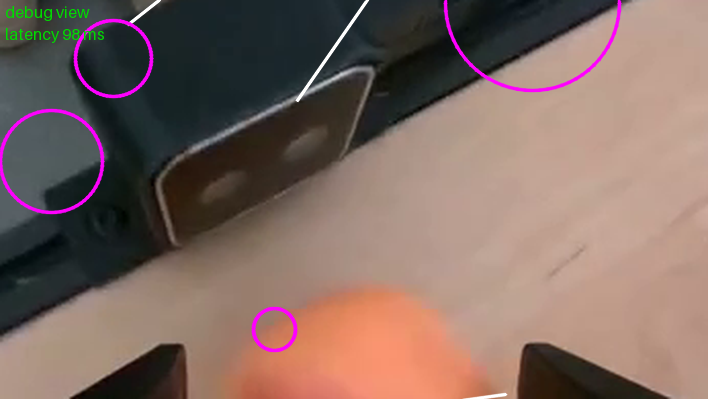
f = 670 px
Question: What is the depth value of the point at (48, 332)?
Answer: 13.4 cm

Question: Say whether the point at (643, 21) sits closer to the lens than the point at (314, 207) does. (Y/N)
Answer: N

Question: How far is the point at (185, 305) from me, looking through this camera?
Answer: 14.1 cm

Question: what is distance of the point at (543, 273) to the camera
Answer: 16.1 cm

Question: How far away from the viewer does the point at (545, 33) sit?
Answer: 17.7 cm

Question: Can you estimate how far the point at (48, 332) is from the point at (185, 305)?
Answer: 2.9 cm

